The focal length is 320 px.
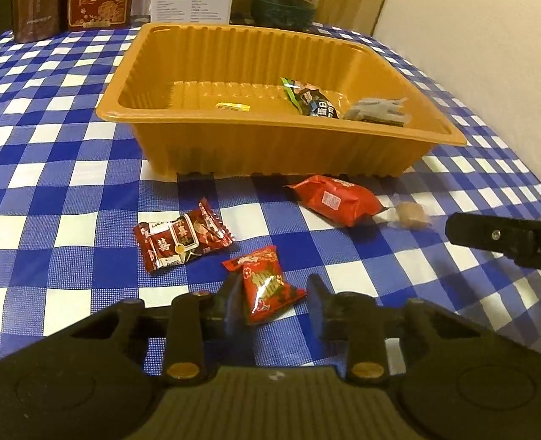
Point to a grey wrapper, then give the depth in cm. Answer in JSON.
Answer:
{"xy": [377, 109], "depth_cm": 19.2}

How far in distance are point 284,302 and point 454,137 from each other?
0.607 ft

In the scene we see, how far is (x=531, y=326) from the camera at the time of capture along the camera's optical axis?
0.178 metres

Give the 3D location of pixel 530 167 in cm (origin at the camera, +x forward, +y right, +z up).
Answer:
(37.3, 41.7, 7.7)

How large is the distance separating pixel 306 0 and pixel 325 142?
0.433 metres

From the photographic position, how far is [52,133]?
22.1cm

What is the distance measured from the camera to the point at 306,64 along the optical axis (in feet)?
1.103

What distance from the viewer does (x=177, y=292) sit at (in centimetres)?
16.1

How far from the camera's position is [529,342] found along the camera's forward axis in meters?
0.168

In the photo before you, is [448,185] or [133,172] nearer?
[133,172]

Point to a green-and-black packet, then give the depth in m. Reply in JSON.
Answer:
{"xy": [312, 98], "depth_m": 0.292}

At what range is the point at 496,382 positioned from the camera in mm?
47

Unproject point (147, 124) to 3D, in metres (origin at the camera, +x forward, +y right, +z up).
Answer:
(0.167, -0.071, 0.054)

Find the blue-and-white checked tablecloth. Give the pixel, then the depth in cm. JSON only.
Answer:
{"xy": [52, 172], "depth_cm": 19.4}

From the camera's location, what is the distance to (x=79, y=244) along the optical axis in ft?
0.539

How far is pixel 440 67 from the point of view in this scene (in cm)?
51.1

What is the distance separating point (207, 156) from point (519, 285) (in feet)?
0.908

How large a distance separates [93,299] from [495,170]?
0.450m

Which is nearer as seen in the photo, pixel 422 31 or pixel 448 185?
pixel 448 185

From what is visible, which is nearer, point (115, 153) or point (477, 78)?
point (115, 153)
